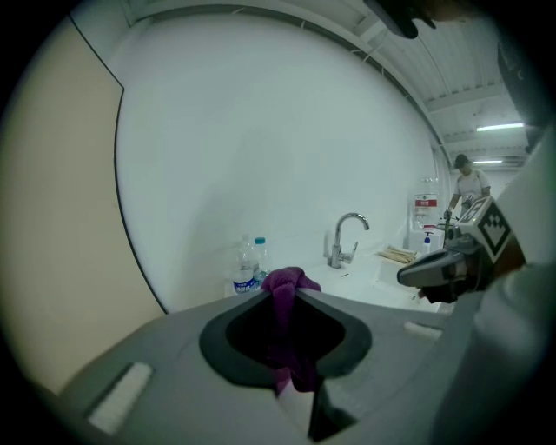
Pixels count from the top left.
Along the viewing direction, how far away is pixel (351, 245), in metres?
Estimated at 0.691 metres.
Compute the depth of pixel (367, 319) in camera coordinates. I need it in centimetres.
4.7 centimetres.
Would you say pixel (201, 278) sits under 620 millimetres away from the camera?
Yep
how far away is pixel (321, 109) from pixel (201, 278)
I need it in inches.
About 38.8 inches apart.
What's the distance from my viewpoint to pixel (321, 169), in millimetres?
582 millimetres or so.
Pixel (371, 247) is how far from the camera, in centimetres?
75.4 centimetres, roughly.
